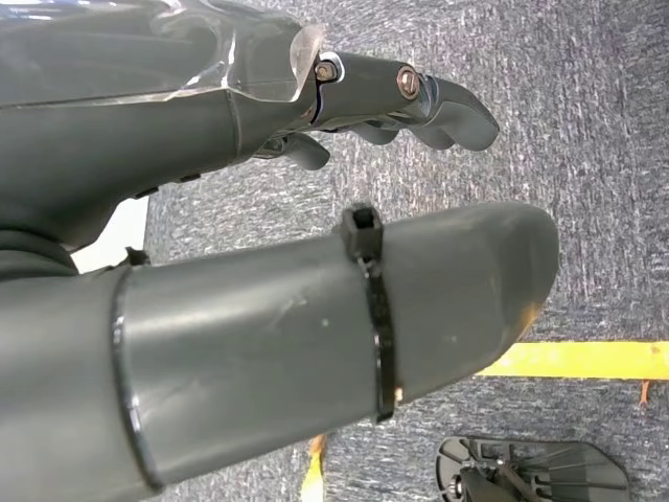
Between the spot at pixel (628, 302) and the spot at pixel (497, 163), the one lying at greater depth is the spot at pixel (497, 163).
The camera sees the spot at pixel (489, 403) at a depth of 22.2 inches.
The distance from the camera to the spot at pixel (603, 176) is 20.5 inches.
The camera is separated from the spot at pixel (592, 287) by 20.1 inches.
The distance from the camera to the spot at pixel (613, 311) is 19.5 inches.
